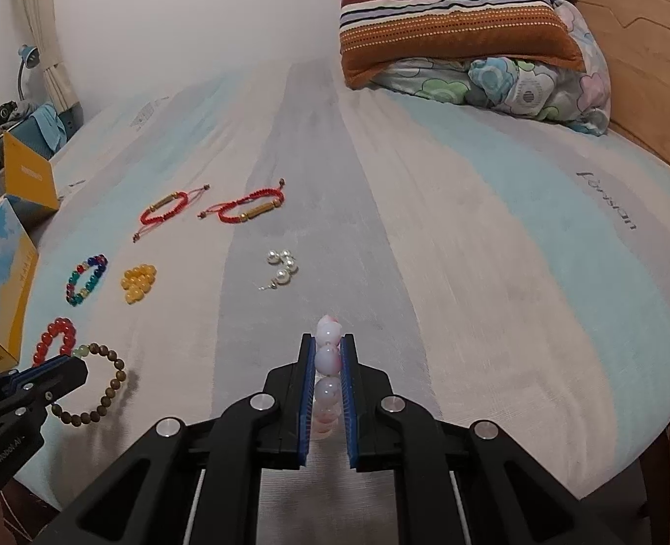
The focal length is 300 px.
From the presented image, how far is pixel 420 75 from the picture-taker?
0.652 metres

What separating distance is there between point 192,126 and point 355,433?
0.790 m

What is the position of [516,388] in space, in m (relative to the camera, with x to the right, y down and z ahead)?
(0.121, 0.077, 0.165)

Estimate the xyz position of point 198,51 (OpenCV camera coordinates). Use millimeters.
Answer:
(-551, -894, 889)

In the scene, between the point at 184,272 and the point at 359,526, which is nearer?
the point at 359,526

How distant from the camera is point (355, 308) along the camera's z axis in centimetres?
22.3

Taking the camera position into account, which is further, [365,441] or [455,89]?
[455,89]

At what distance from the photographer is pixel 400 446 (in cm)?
6.3

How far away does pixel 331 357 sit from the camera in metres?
0.114

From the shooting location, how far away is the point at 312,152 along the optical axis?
42.5cm

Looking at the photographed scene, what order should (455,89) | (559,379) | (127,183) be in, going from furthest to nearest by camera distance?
(455,89) → (127,183) → (559,379)

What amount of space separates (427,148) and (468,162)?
0.071 m

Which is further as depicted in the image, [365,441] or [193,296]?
[193,296]

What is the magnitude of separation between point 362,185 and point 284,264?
15.0 centimetres

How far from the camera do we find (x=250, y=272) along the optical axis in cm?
25.3

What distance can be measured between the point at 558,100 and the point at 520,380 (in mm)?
718

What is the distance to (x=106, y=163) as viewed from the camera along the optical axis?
0.572 metres

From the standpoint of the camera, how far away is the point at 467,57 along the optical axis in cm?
55.6

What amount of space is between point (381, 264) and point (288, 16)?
1.167 meters

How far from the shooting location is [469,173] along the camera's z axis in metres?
0.352

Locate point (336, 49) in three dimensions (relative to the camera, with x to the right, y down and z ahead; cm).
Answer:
(1.1, -88.0, 96.3)

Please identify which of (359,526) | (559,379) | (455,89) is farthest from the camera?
(455,89)

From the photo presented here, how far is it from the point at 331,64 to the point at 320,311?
40.89 inches
